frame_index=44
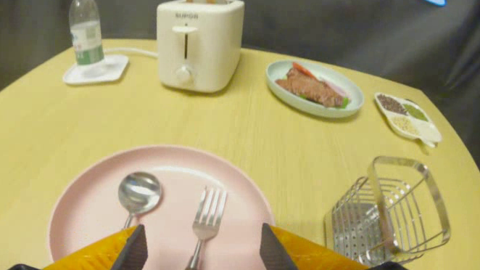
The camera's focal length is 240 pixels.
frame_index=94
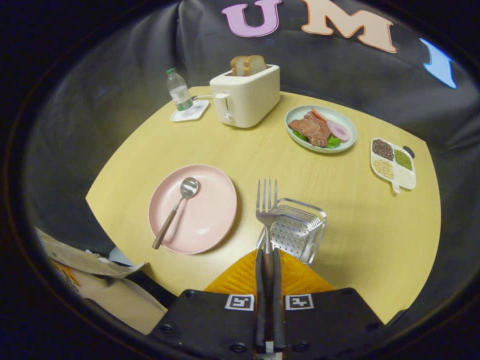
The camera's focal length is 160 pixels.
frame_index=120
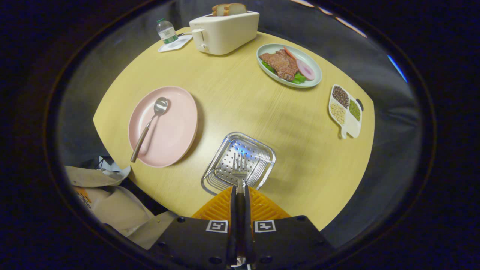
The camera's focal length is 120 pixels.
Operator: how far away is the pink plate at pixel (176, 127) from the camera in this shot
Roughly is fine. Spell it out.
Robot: twenty-seven centimetres
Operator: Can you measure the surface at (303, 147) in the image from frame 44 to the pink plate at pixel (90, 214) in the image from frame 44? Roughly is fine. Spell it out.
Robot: twenty-nine centimetres
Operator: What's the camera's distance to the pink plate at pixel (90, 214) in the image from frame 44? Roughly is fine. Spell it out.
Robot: nineteen centimetres
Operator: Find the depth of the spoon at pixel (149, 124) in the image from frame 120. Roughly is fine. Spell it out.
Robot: twenty-six centimetres
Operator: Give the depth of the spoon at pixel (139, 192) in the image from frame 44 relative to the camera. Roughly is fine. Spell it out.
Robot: twenty-two centimetres
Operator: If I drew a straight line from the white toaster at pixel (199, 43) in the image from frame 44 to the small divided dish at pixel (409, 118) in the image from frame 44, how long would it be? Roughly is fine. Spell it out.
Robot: forty-seven centimetres
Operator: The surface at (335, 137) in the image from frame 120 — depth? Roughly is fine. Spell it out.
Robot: twenty-nine centimetres
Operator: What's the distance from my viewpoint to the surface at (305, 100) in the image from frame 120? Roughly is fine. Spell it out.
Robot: twenty-nine centimetres
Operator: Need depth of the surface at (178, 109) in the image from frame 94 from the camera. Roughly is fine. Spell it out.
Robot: fifty-three centimetres
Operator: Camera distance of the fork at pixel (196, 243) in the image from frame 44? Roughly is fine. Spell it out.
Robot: twenty centimetres
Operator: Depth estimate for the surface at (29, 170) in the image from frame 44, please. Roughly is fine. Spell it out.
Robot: twenty-two centimetres
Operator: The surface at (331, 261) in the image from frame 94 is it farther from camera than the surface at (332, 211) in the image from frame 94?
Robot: no
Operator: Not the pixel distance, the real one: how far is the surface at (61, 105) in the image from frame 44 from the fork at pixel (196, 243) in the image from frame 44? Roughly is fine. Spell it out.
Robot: thirty-seven centimetres
